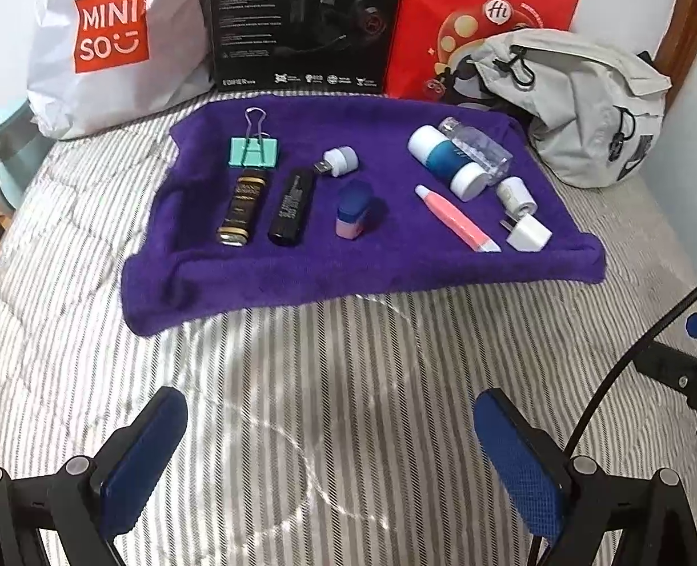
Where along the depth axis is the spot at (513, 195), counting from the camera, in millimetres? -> 286
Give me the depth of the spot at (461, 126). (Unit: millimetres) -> 324
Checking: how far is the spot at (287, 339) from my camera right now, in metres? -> 0.220
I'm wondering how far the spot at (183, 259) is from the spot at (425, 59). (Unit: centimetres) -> 35.1
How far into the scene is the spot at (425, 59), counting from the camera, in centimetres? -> 34.7
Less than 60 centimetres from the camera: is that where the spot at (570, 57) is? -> yes
